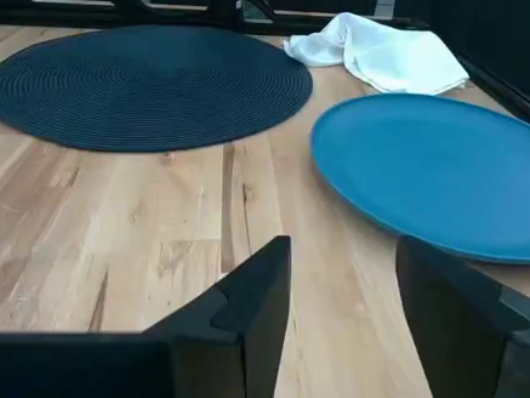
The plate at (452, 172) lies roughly 0.29 m from the fingertips.
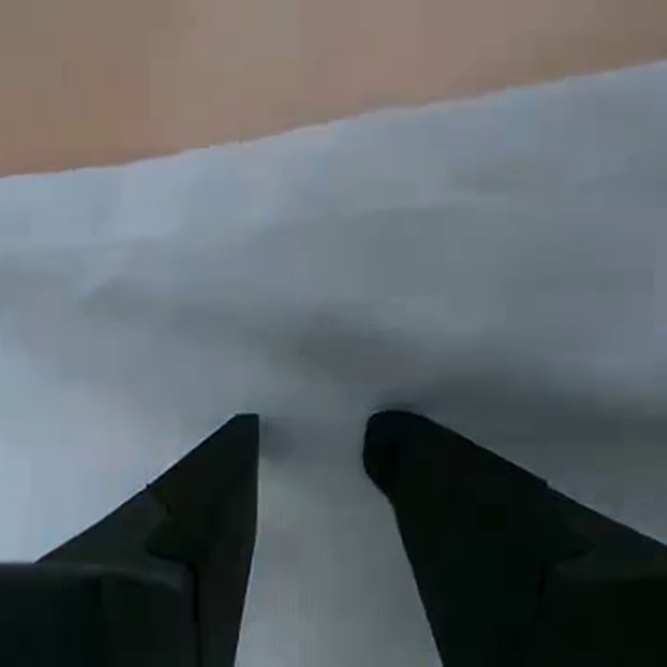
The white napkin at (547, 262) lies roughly 0.05 m from the fingertips.
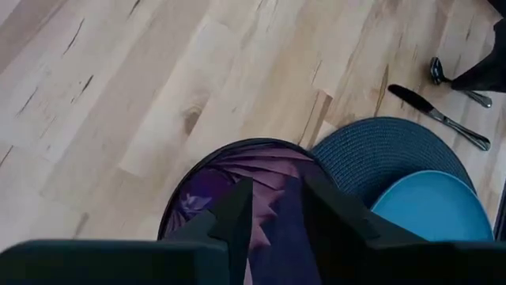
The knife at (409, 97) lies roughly 0.34 m from the fingertips.
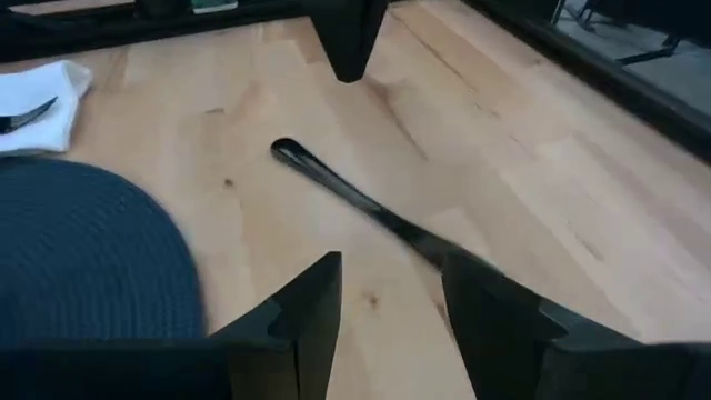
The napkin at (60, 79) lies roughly 0.36 m from the fingertips.
